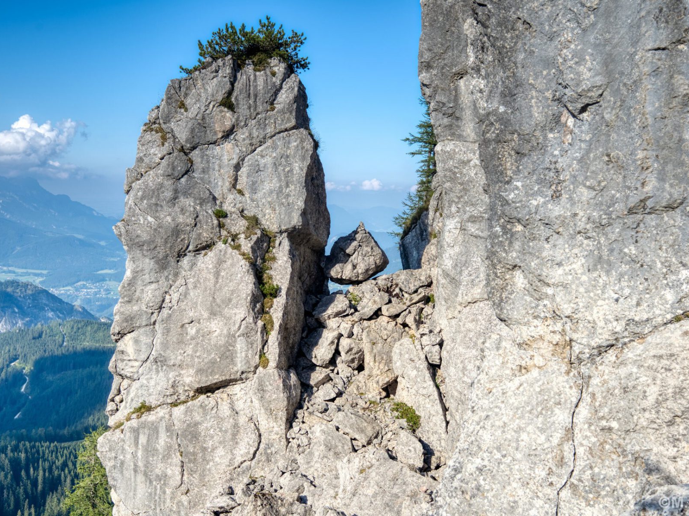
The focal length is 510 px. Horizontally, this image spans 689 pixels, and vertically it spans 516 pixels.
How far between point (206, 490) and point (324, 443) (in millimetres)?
6383

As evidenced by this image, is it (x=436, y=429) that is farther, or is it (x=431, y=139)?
(x=431, y=139)

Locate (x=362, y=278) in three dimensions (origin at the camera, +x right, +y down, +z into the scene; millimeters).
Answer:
(1111, 1259, 30575)

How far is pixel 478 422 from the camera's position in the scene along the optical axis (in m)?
13.0

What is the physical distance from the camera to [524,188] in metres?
12.9

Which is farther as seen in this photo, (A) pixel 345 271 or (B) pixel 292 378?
(A) pixel 345 271

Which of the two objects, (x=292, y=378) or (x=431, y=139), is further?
(x=431, y=139)

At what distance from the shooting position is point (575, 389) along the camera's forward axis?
11950 mm

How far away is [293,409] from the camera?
2507 cm

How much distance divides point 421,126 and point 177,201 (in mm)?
20712

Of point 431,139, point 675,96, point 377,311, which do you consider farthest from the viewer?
point 431,139

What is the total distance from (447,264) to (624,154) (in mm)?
12720

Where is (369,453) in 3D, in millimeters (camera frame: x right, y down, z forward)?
(1087, 8532, 22136)

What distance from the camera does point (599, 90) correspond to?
11.7m

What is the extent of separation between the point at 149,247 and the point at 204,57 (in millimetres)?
10884

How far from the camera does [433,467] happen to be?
2172cm

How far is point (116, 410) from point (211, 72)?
745 inches

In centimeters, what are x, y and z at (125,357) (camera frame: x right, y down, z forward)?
(-1169, 534, 2735)

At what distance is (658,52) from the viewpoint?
432 inches

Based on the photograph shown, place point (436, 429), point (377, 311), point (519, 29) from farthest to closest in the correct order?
point (377, 311)
point (436, 429)
point (519, 29)

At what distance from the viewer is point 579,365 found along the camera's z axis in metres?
12.1

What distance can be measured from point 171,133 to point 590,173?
22310 mm

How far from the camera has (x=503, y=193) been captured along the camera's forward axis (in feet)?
43.5
